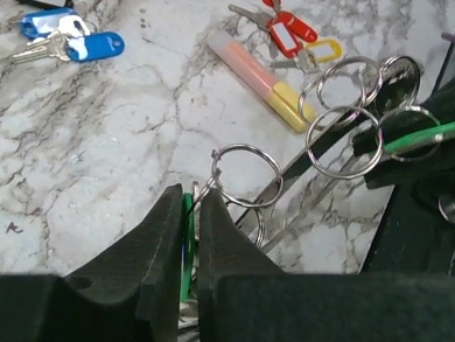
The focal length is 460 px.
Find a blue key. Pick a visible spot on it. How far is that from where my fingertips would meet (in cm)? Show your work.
Where the fingertips would meet: pixel (193, 198), depth: about 14.9 cm
Blue key: pixel (99, 46), depth: about 36.8 cm
Ahead = object depth - fingertip depth = 36.8 - 14.9 = 21.9 cm
Right of the fingertips: about -8.5 cm
Down from the fingertips: about -9.4 cm
Straight-line distance = sqrt(ahead^2 + right^2 + down^2) = sqrt(21.9^2 + (-8.5)^2 + (-9.4)^2) = 25.3 cm
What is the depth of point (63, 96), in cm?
34.0
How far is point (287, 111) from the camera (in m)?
0.389
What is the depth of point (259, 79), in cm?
39.6
